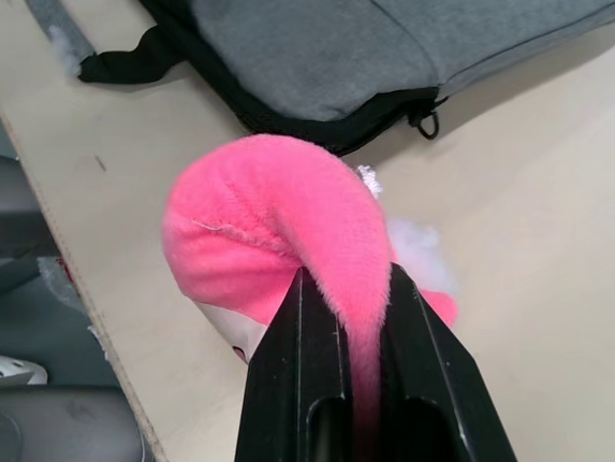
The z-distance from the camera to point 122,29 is 23.9 centimeters.
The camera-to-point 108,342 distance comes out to 16.0 centimeters.
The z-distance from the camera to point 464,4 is 21.8 centimeters.
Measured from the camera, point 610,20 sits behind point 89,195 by 6.3 centimeters.
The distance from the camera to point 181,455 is 14.2 centimeters.
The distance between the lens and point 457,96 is 22.1 centimeters.
